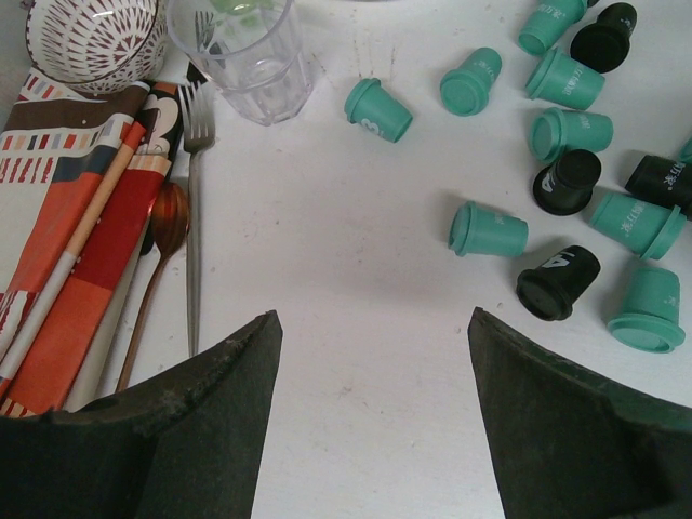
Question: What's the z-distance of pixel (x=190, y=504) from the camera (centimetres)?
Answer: 7.6 cm.

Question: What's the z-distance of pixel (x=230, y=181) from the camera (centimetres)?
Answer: 33.3 cm.

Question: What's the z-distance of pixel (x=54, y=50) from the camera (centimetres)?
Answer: 34.3 cm.

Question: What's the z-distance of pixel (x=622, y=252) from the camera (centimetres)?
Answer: 27.2 cm.

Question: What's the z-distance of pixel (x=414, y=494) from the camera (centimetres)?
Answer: 25.7 cm.

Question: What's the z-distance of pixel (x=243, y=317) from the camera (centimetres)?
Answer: 30.3 cm.

